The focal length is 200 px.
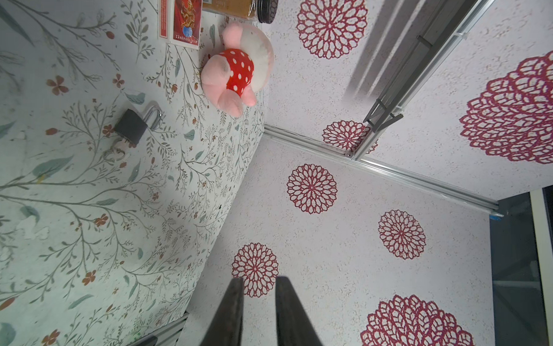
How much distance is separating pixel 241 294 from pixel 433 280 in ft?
3.019

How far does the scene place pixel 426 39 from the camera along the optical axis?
0.388 m

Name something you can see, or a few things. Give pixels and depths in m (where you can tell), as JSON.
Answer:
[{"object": "key ring", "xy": [114, 154]}, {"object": "pink plush toy", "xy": [238, 66], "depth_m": 0.334}]

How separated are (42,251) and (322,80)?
0.704 metres

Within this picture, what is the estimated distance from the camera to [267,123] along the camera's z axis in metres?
0.945

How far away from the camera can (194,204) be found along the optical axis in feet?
1.513

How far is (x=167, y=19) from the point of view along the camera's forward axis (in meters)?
0.219

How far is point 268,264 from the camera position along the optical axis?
74.9cm

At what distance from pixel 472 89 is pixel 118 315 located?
0.873 m

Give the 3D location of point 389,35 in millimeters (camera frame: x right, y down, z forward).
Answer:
(267, -305, 504)

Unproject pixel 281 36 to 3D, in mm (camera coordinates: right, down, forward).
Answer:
(13, -369, 588)

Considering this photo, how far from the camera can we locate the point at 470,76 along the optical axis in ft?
1.695

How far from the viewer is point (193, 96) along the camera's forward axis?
0.334m

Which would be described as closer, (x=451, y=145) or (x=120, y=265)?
(x=120, y=265)

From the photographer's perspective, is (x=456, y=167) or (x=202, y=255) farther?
(x=456, y=167)

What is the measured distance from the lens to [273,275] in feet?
2.415

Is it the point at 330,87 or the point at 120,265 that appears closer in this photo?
the point at 120,265

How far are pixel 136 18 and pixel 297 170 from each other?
751 mm
